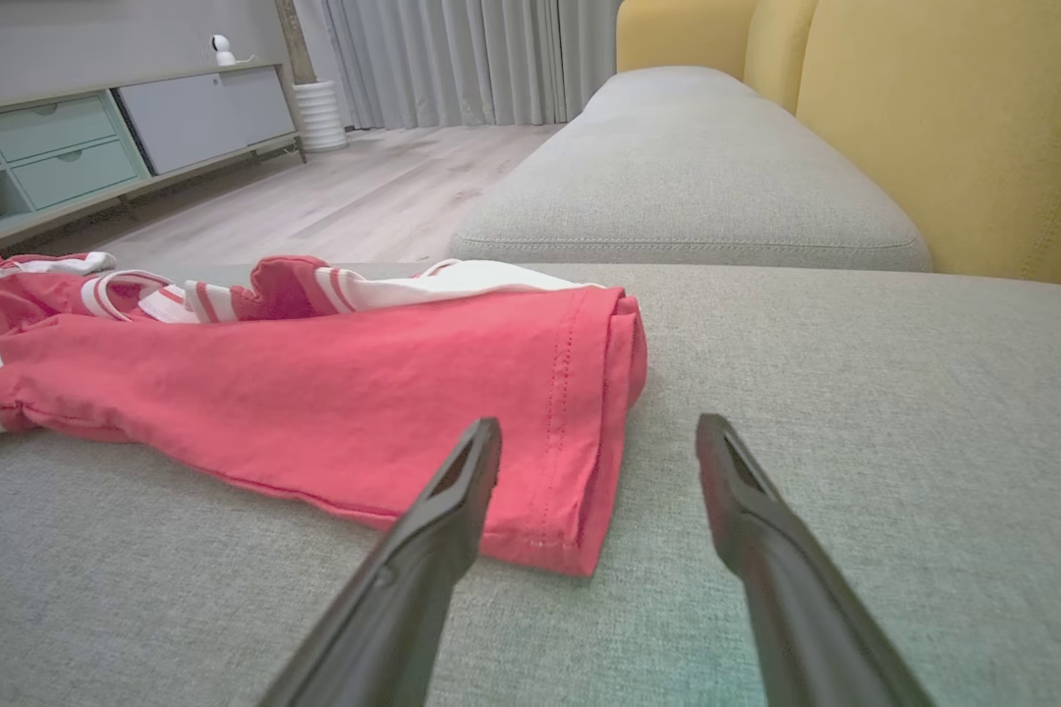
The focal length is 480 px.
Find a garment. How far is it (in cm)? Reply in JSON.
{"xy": [317, 406], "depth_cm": 17.6}
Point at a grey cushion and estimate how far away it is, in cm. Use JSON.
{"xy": [972, 415], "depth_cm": 20.0}
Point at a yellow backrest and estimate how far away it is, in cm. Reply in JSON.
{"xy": [1020, 111], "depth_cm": 42.9}
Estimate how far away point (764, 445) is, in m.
0.19
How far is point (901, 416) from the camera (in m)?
0.20
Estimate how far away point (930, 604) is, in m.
0.14
